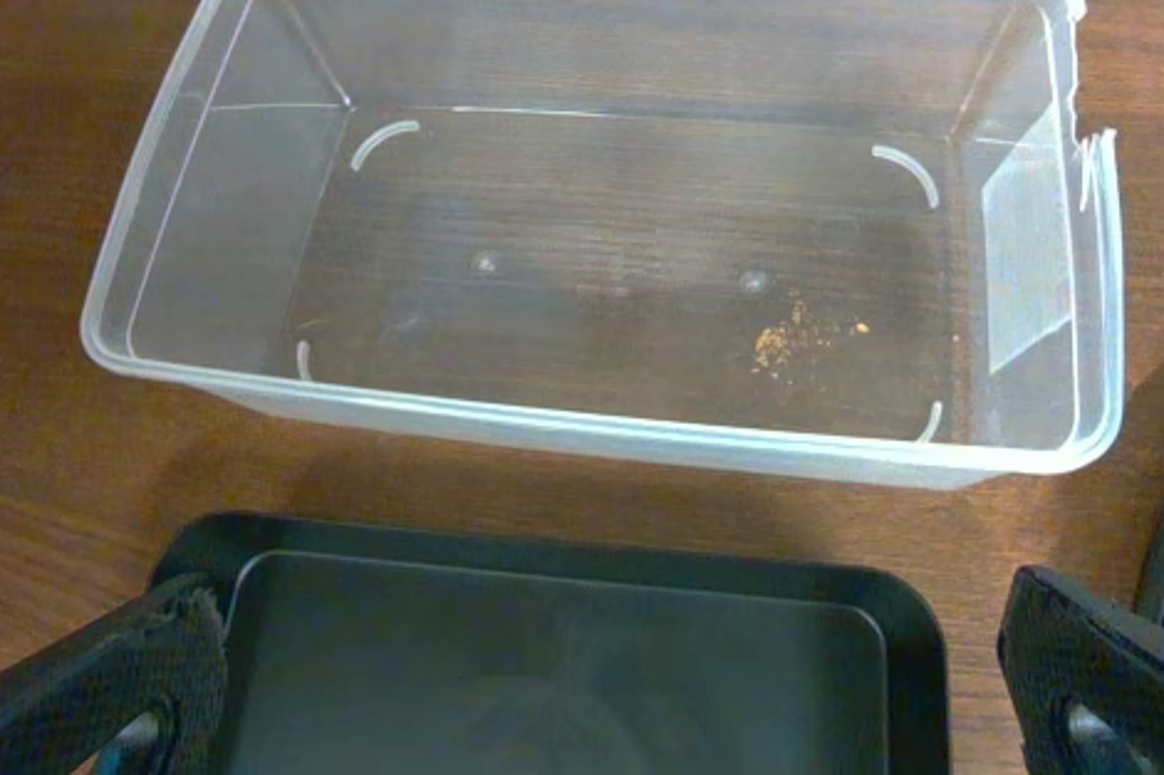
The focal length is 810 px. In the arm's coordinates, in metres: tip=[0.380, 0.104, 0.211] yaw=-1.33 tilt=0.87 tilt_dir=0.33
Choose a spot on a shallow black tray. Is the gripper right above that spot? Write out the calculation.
Shallow black tray: at (437, 652)
Where the gripper would land: (684, 656)
Gap right in the picture ≈ -0.092 m
Gap up in the picture ≈ 0.001 m
Picture right, in the arm's axes = (cos(yaw), sin(yaw)) = (cos(-1.33), sin(-1.33)) = (0.238, -0.971)
Picture up, in the arm's axes = (-sin(yaw), cos(yaw)) = (0.971, 0.238)
Move = gap right × picture right + gap up × picture up = -0.092 × (0.238, -0.971) + 0.001 × (0.971, 0.238) = (-0.021, 0.090) m
New position = tip + move = (0.380, 0.104) + (-0.021, 0.090) = (0.359, 0.194) m
Distance to move = √((-0.021)² + 0.090²) = 0.092 m
Lined up (within 0.02 m)? 0.092 ≥ 0.02, so no
